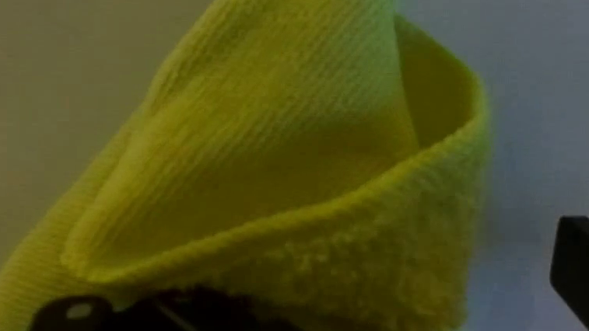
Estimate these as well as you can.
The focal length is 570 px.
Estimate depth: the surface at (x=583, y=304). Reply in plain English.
14.6 cm from the camera.

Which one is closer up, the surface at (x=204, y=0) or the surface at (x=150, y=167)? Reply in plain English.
The surface at (x=150, y=167) is closer.

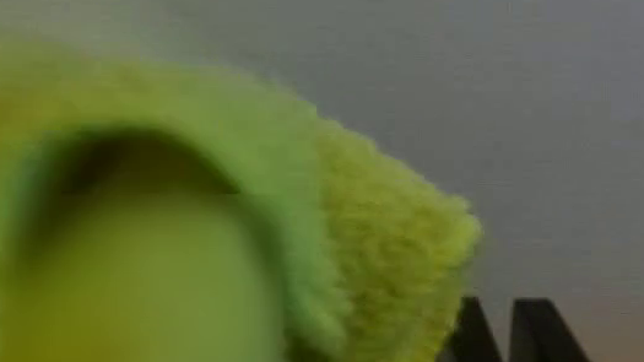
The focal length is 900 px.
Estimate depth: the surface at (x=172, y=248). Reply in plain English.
12.7 cm from the camera.

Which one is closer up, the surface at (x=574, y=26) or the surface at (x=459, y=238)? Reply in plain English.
The surface at (x=459, y=238) is closer.

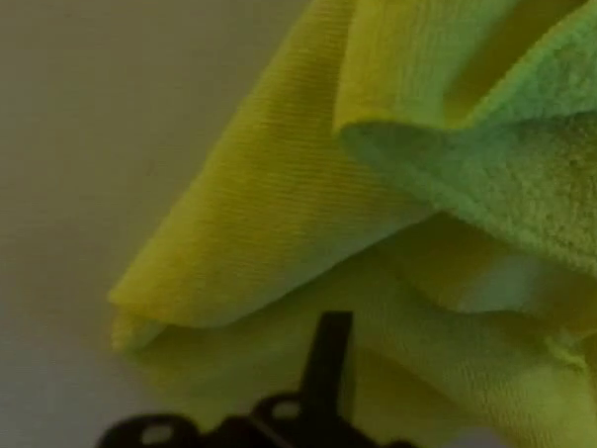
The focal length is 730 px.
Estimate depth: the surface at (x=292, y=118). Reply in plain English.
20.3 cm from the camera.

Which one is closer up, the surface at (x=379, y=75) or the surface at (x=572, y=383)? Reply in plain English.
The surface at (x=379, y=75) is closer.

